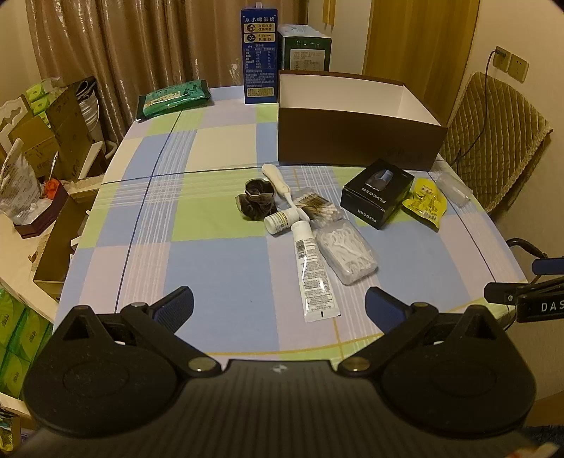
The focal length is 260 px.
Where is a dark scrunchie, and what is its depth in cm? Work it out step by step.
Location: (257, 199)
Opposite edges: (252, 179), (259, 220)
Span in the image = sqrt((259 - 252)^2 + (220 - 179)^2) = 42 px
Real span: about 6.5 cm
Depth = focal length * real span / span in the image = 260 * 6.5 / 42 = 40.2 cm
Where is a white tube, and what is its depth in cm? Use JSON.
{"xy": [312, 273], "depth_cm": 33.4}
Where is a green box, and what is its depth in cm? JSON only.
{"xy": [305, 49], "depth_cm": 57.1}
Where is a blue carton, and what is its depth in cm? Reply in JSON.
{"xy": [259, 56], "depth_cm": 58.4}
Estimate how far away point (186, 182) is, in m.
0.475
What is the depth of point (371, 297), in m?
0.125
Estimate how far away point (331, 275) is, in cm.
34.6
